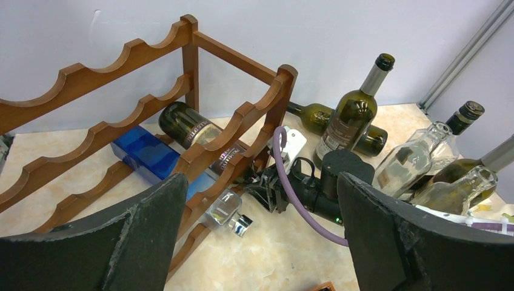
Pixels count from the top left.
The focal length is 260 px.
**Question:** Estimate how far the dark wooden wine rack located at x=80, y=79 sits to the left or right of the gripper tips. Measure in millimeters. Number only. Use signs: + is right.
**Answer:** -237

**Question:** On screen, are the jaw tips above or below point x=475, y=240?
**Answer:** above

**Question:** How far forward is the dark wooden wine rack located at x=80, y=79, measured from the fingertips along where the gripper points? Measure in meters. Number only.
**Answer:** 0.203

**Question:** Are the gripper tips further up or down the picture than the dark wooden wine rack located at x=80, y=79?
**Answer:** down

